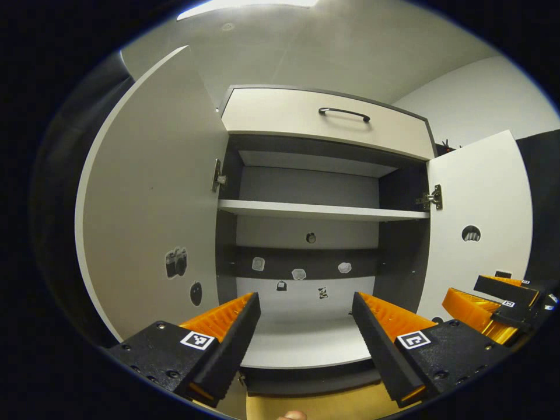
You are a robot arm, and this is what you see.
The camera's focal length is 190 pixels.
Q: Quick one: depth of the point at (246, 151)?
A. 48.7cm B. 26.8cm
A: A. 48.7cm
Q: Going by depth from the camera, is the point at (416, 139) the nearer one relative to the point at (378, 95)?
A. No B. Yes
A: B. Yes
Q: Can you tell if the point at (316, 139) is closer to the camera than the point at (275, 342)?
A. Yes B. No
A: A. Yes
Q: I'd like the distance from the camera to the point at (215, 290).
A. 30.7cm B. 61.8cm C. 7.6cm D. 15.2cm
A: A. 30.7cm
Q: Along the viewing direction, how far away is the point at (438, 312)?
A. 6.5cm B. 23.6cm C. 44.8cm D. 12.4cm
A: B. 23.6cm
Q: I'd like to know the distance between the point at (416, 139) and the point at (275, 342).
A. 78.0cm B. 138.4cm
A: A. 78.0cm
Q: Any idea how far the point at (215, 290) is from the point at (246, 151)?
A. 101.8cm B. 24.5cm C. 63.3cm D. 39.4cm
A: D. 39.4cm
